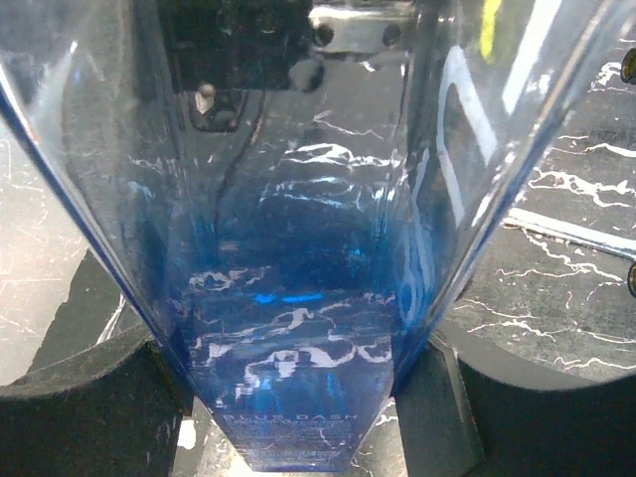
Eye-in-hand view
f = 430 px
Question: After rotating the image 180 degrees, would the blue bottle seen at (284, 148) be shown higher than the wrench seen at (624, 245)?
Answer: no

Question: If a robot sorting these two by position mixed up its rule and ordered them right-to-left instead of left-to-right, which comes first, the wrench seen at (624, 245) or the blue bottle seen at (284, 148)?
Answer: the wrench

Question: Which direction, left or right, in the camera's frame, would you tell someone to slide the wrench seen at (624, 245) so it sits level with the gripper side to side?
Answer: left

